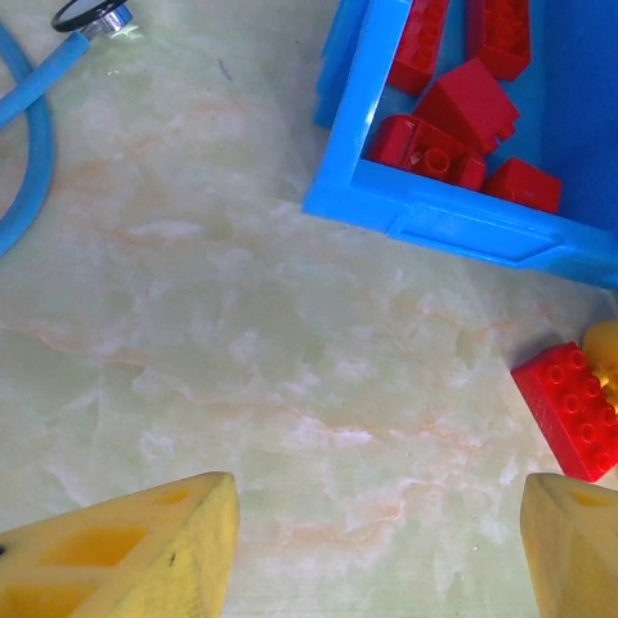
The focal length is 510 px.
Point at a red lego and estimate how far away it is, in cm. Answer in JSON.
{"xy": [563, 395], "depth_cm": 24.8}
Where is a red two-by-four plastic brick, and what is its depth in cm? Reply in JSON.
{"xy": [408, 144], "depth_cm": 24.7}
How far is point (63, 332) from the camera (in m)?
0.200
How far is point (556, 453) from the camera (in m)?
0.260
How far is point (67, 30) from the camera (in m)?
0.211
